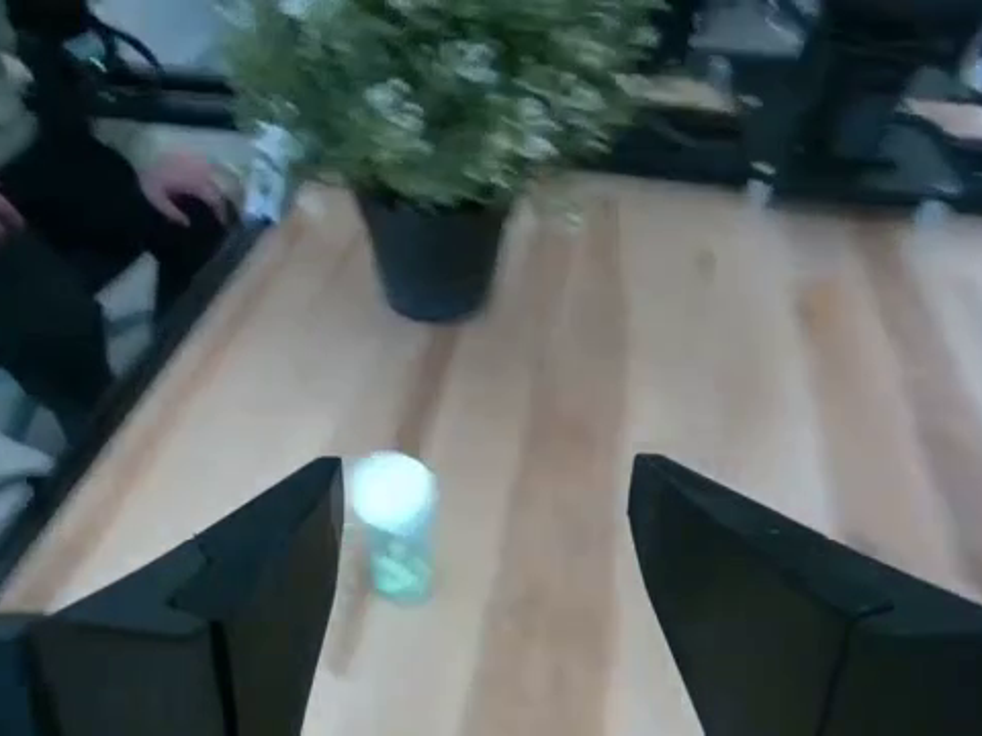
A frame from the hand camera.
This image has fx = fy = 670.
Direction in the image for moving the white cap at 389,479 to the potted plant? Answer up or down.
Up.

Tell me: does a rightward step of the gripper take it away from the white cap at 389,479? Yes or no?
Yes.

